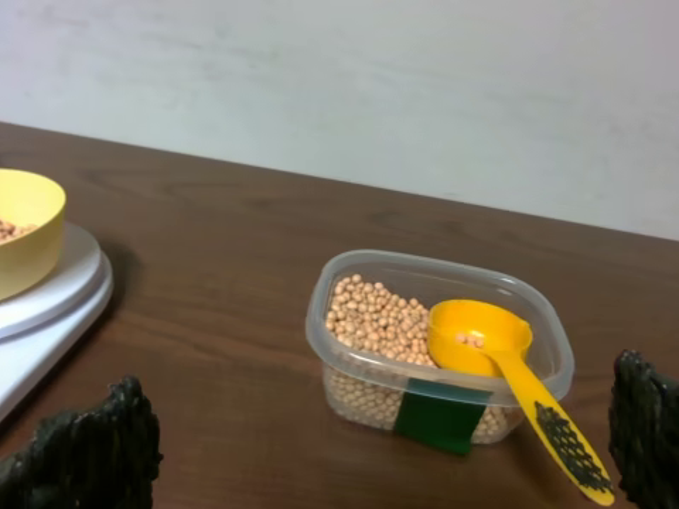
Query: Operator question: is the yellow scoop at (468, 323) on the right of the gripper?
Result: yes
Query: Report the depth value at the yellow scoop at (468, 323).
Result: about 31.2 centimeters
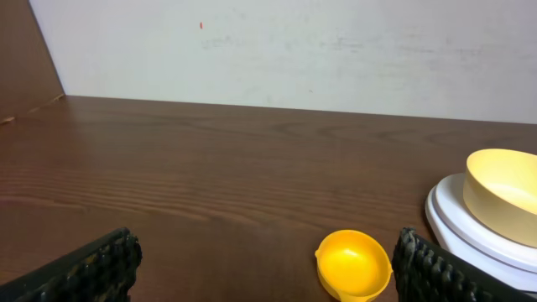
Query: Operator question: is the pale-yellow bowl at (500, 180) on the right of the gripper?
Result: yes
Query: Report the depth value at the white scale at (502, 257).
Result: about 25.2 centimeters
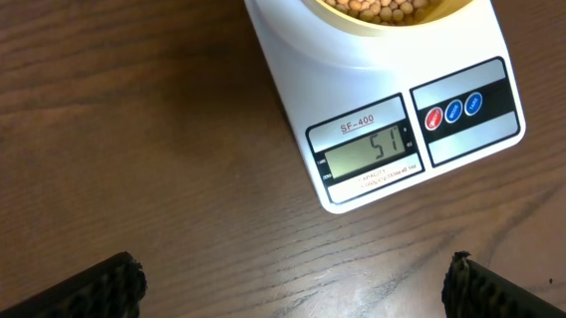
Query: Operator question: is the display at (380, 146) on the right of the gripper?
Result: yes
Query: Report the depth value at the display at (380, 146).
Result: about 21.2 centimeters
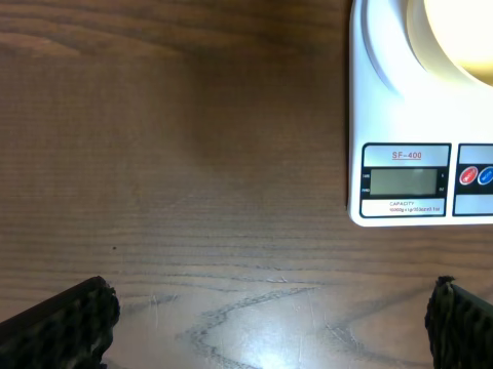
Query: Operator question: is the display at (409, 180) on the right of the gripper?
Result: yes
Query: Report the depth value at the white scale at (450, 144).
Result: about 24.3 centimeters
